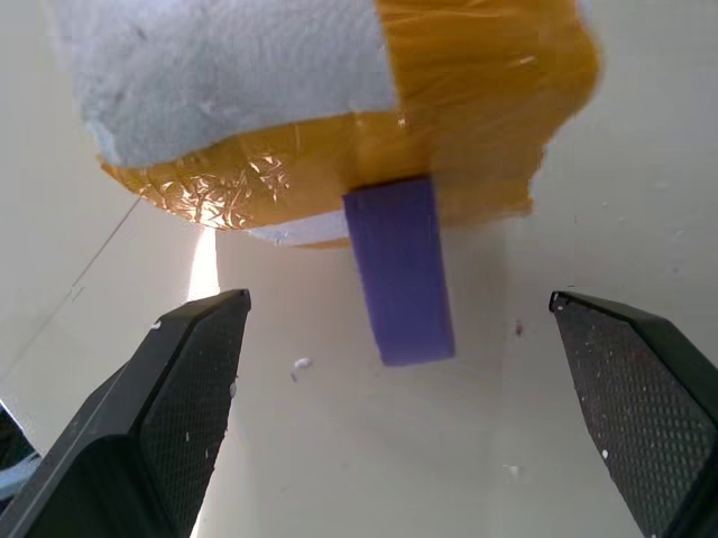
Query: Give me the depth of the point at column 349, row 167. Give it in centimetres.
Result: Estimated at 8.6 cm.
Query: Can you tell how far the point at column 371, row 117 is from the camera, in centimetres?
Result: Depth: 6.9 cm.
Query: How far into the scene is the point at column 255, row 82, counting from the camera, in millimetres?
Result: It's roughly 66 mm from the lens.
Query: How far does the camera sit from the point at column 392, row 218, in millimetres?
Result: Roughly 98 mm from the viewpoint.
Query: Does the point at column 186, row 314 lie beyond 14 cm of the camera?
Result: no
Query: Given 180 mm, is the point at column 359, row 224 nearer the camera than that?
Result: yes
